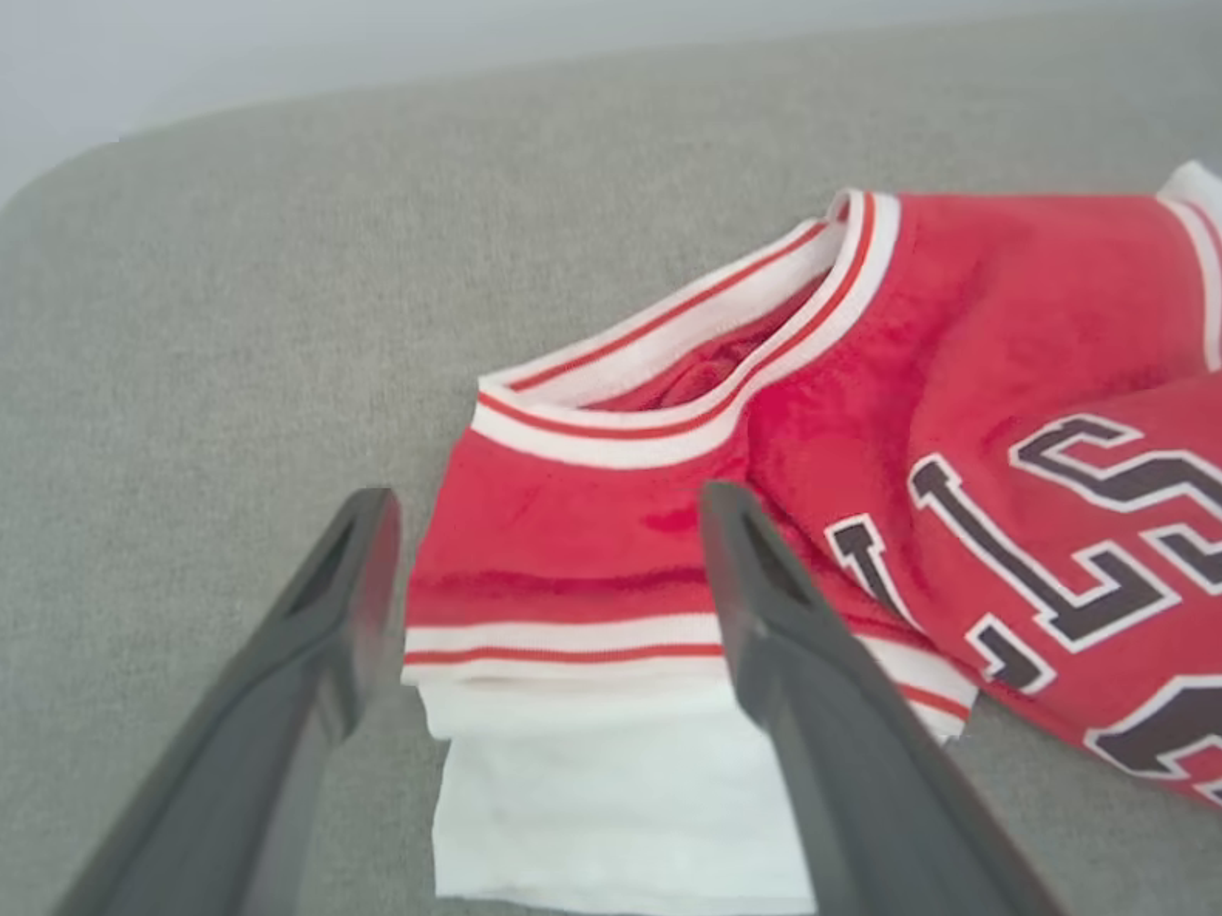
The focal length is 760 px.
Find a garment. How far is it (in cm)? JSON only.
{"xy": [930, 318], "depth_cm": 23.5}
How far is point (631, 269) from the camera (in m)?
0.301
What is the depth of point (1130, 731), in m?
0.177
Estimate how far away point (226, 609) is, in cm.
24.3
